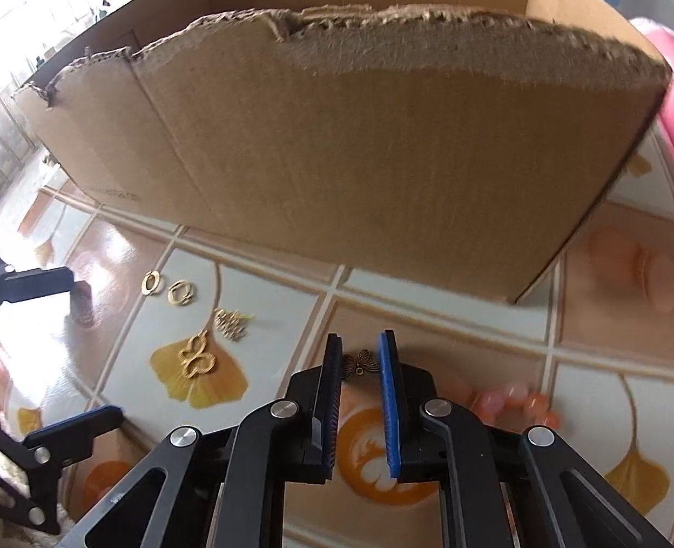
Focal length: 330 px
Prompt: Check which of the point at (96,334) and the torn cardboard box at (356,147) is farther from the camera.
Response: the point at (96,334)

Prompt: Check which of the small bronze butterfly charm at (359,363) and the point at (517,208) is farther from the camera.
Response: the small bronze butterfly charm at (359,363)

Prompt: Check which of the point at (215,66) and the point at (303,540) is farther from the camera.
Response: the point at (303,540)

Prompt: Check which of the point at (496,381) and the point at (572,205) is farther from the camera.
Response: the point at (496,381)

Prompt: distance from the small bronze butterfly charm at (359,363) to the torn cardboard box at (356,147)? (in cm)
Response: 10.6 centimetres

Prompt: depth of the point at (127,179)
(in cm)
Response: 18.6 centimetres

